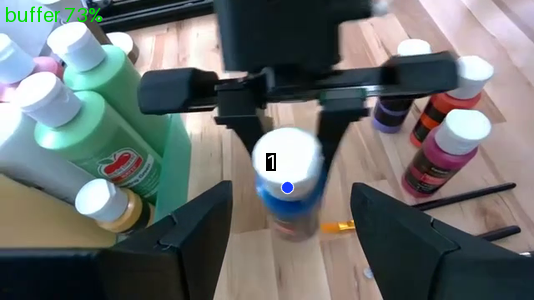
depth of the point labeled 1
11cm

